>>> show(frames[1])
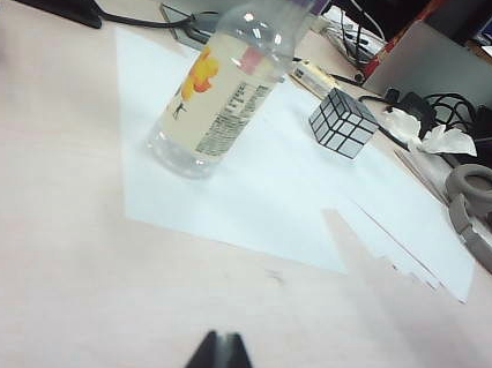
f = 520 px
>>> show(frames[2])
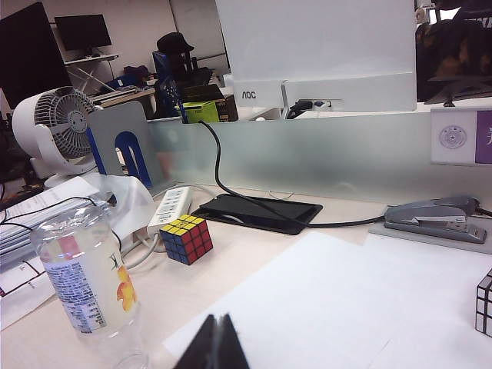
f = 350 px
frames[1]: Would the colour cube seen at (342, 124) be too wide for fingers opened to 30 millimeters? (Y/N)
Y
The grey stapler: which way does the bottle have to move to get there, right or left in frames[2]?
Right
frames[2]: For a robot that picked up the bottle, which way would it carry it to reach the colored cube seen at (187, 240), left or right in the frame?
Right
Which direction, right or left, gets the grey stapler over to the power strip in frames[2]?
Left
